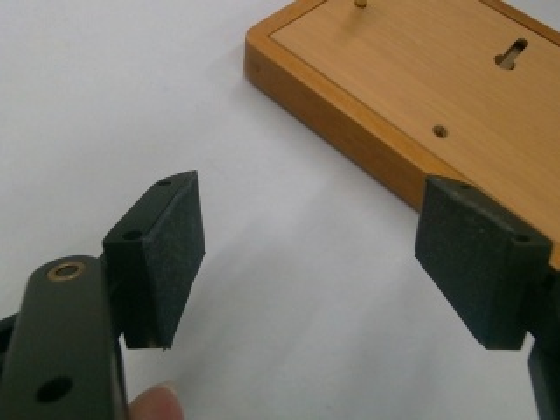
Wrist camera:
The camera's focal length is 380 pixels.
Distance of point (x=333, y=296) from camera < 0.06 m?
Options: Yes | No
No
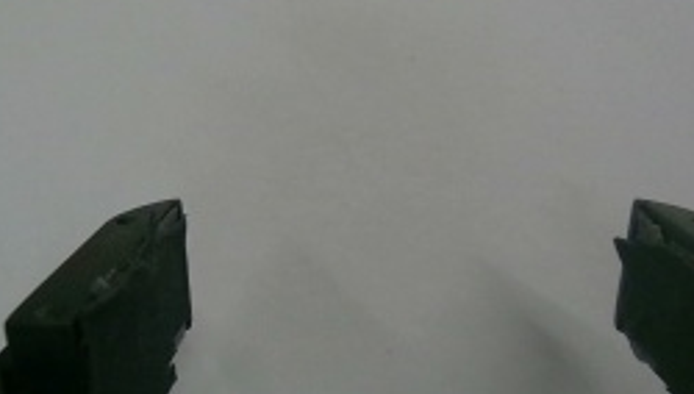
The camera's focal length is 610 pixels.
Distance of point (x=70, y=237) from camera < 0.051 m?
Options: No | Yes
No
